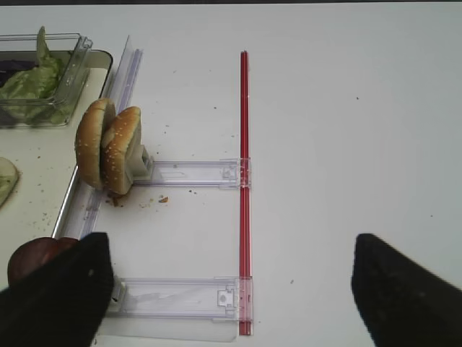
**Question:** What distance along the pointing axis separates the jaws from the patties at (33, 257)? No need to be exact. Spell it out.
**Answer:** Thirteen centimetres.

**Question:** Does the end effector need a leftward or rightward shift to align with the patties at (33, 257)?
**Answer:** Left.

